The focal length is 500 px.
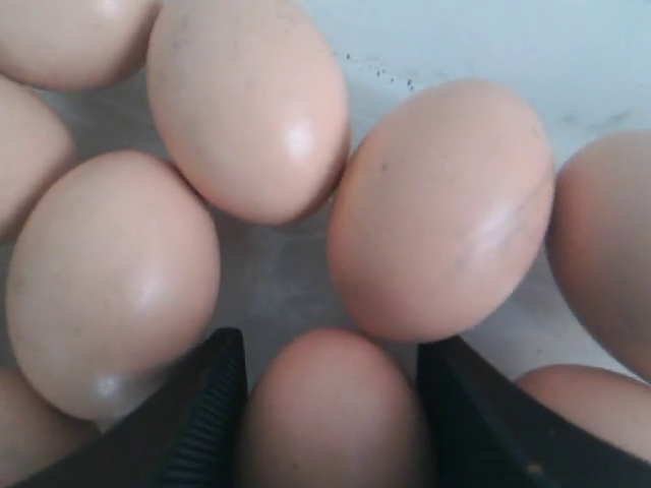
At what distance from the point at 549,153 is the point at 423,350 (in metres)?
0.049

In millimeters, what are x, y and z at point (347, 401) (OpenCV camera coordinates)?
(4, 32, 92)

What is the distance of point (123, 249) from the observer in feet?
0.303

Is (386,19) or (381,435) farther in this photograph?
(386,19)

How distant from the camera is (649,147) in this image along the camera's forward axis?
0.094 m

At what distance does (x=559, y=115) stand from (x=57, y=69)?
125mm

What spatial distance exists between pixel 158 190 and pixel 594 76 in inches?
4.68

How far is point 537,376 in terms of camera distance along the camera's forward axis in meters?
0.103

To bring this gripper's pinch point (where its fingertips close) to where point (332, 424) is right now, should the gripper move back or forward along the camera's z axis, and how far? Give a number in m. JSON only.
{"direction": "back", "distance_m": 0.031}

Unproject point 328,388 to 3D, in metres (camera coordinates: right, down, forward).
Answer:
(0.001, 0.030, 0.093)

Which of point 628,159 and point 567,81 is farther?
point 567,81

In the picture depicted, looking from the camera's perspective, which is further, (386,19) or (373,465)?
(386,19)

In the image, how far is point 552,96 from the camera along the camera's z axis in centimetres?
13.9

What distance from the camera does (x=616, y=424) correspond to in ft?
0.294

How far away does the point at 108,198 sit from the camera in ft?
0.313

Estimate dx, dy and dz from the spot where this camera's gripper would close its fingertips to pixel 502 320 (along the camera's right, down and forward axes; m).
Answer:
(0.046, -0.008, 0.015)

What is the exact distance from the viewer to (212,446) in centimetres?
9.2

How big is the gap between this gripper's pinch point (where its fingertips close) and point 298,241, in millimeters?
35

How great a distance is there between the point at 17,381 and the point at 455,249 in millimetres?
90

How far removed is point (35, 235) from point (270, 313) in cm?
6.2

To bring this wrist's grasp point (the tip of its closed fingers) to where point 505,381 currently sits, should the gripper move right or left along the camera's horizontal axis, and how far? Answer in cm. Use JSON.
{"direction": "right", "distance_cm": 3.0}

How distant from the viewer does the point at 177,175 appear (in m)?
0.107

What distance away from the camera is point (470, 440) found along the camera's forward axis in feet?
0.277

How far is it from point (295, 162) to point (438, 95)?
0.031 metres

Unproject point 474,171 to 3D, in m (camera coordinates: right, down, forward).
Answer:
(0.026, -0.009, 0.088)
